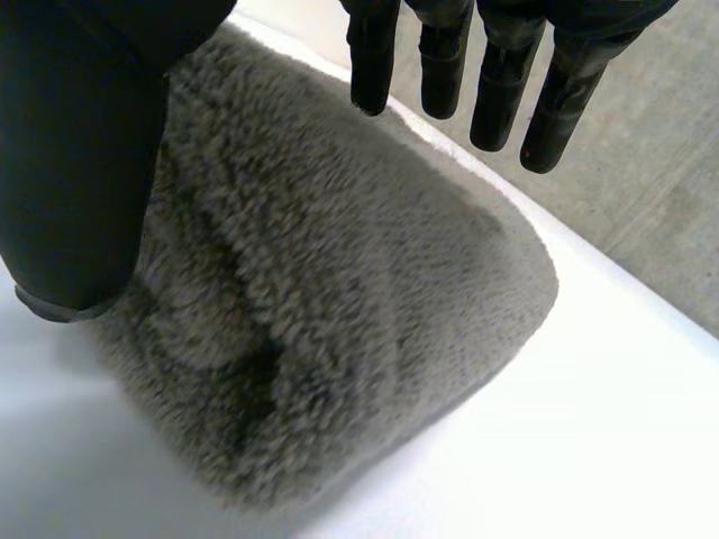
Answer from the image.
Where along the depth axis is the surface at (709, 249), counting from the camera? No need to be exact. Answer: That's 54 cm.
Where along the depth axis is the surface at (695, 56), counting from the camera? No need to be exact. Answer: That's 54 cm.
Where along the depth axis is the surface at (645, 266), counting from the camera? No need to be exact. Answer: That's 59 cm.
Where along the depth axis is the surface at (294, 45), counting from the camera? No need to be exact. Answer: That's 72 cm.
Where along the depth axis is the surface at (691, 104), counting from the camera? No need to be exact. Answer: That's 55 cm.
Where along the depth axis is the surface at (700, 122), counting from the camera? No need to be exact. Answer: That's 54 cm.
